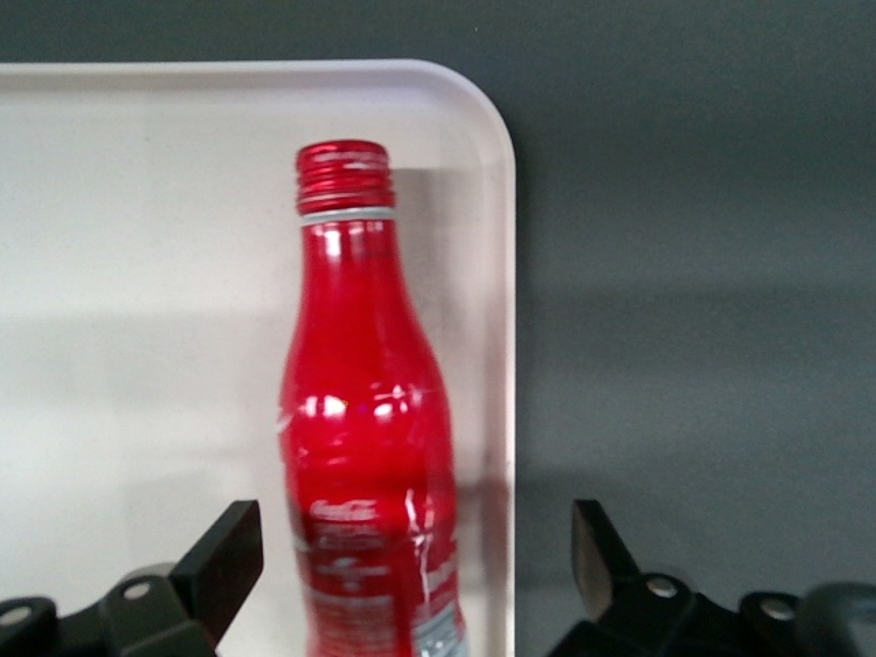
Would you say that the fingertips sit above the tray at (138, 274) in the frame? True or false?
False.
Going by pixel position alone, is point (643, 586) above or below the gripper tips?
Point (643, 586) appears below the gripper tips in the frame.
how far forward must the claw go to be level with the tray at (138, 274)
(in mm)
35 millimetres in the pointing direction.
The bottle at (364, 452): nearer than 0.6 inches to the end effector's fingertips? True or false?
false
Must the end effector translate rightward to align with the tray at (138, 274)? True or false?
false
